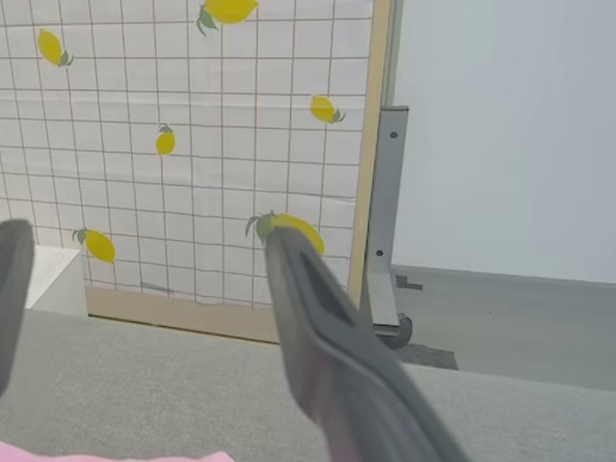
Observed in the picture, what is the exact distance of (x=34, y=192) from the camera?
0.94 meters

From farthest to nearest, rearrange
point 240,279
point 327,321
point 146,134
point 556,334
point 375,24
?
point 556,334 > point 240,279 > point 146,134 > point 375,24 > point 327,321

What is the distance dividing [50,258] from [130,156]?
0.24 metres

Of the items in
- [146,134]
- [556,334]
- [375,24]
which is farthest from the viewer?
[556,334]

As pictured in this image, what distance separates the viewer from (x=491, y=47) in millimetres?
946

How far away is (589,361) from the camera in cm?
107.9

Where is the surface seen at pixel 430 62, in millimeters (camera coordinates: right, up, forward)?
(177, 254, 960)

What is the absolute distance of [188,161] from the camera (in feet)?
2.94

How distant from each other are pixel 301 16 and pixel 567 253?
588 millimetres

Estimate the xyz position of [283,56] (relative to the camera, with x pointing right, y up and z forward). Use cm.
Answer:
(-3.1, 23.8, 82.0)

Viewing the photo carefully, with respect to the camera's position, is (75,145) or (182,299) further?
(182,299)

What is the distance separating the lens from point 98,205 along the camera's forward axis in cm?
94.5

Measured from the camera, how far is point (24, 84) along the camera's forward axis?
85.4 cm

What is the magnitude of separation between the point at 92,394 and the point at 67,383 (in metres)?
0.02

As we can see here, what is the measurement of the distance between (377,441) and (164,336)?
1.363ft

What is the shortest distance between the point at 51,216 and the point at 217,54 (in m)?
0.41

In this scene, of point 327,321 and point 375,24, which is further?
point 375,24

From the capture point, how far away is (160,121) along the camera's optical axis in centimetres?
87.0

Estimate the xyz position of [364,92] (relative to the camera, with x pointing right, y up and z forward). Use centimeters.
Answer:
(7.3, 18.6, 83.7)

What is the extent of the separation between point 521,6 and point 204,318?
0.66m

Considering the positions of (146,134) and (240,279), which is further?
(240,279)

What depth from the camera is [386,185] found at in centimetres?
101.7

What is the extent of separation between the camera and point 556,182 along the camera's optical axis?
3.392ft
